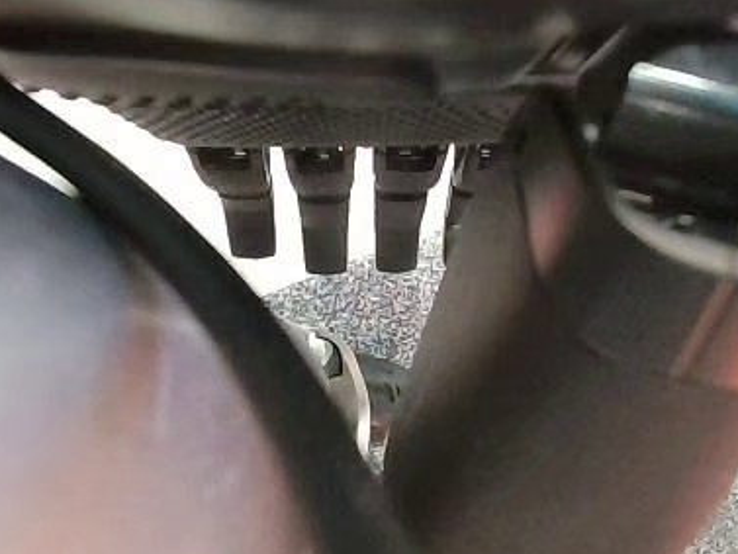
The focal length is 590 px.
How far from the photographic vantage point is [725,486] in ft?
0.236

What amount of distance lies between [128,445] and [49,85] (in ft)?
0.159

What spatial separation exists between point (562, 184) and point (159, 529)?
0.071m

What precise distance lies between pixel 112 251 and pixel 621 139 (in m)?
0.069

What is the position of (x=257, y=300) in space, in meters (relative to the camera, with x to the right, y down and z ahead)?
(-0.016, 0.004, 0.086)

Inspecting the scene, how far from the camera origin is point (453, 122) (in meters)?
0.075

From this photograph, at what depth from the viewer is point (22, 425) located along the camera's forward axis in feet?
0.237

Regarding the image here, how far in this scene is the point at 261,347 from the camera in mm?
80

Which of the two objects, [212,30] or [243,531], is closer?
[212,30]

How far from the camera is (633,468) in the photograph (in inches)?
2.71

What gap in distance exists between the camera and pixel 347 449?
0.076 metres

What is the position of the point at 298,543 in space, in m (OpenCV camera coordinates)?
(-0.012, 0.047, 0.103)

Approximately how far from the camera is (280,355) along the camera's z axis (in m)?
0.080

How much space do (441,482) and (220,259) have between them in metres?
0.045

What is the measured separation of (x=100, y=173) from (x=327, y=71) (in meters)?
0.042

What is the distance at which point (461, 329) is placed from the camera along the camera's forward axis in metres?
0.077

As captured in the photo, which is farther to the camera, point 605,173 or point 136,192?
point 136,192

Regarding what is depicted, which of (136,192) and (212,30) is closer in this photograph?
(212,30)

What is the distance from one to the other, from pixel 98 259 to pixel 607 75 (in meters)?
0.070

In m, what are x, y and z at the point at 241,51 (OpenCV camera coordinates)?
(-0.014, -0.024, 0.065)

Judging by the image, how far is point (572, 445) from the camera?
0.069 m
